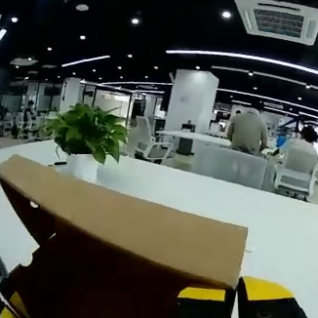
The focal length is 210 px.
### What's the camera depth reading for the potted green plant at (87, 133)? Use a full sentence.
Measured from the camera, the potted green plant at (87, 133) is 0.77 m away.

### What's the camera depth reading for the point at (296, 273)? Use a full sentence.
Measured from the camera, the point at (296, 273) is 0.35 m away.

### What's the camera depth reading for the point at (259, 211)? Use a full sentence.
Measured from the camera, the point at (259, 211) is 0.71 m away.

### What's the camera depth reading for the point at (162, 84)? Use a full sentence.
Measured from the camera, the point at (162, 84) is 6.18 m away.

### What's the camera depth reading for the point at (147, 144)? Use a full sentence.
Measured from the camera, the point at (147, 144) is 2.92 m away.

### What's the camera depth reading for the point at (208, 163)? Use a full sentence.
Measured from the camera, the point at (208, 163) is 1.36 m away.

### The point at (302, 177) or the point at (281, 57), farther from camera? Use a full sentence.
Checking the point at (302, 177) against the point at (281, 57), the farther from the camera turns out to be the point at (281, 57).

